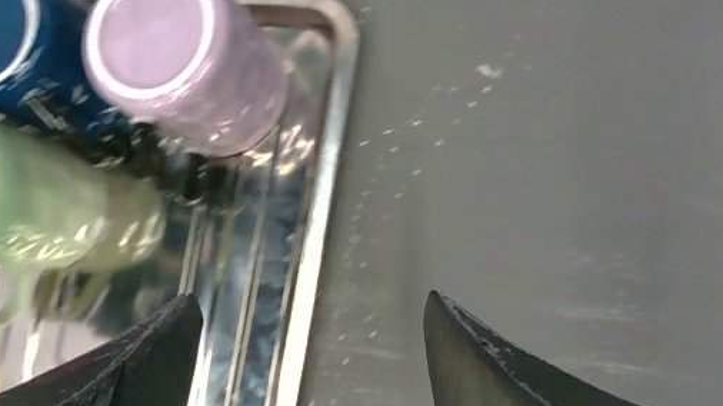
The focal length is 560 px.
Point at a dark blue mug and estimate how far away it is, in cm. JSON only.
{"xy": [6, 27], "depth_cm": 30.3}
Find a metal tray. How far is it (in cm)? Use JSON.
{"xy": [247, 256], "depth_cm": 34.6}
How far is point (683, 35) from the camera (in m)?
0.297
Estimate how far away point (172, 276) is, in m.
0.359
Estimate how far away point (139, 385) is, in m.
0.098
